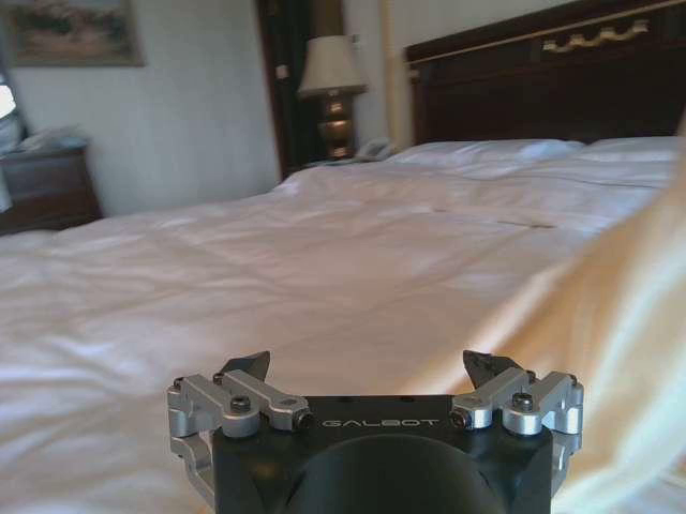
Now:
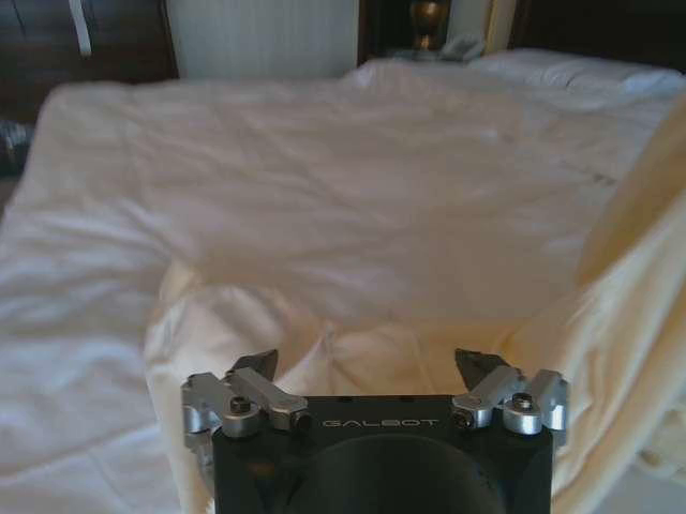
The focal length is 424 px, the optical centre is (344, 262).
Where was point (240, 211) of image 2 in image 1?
[191, 323]
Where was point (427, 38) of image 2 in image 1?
[340, 148]
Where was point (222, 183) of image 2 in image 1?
[166, 299]
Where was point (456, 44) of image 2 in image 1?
[368, 148]
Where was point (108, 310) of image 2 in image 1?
[37, 468]
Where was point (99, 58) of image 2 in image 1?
[21, 213]
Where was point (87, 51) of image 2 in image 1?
[6, 206]
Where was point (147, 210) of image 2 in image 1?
[81, 342]
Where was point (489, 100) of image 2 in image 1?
[413, 182]
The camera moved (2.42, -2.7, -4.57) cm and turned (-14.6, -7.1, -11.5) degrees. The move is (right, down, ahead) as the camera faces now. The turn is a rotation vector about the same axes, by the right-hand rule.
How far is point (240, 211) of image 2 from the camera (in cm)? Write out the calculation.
In image 1: (191, 323)
Lens distortion: small
Without the rotation = (191, 323) rotated by (14.6, 7.1, 11.5) degrees = (249, 189)
Parallax in y = 189 - 211 = -22 px
Pixels from centre = 189 - 262 = -73 px
Depth = (focal length · move down - pixels from centre · move ahead) / parallax = (424 · (-2.7) - (-73) · (-4.57)) / (-22) = (-1144.8 - 333.61) / (-22) = -1478.41 / (-22) = 67.2 cm
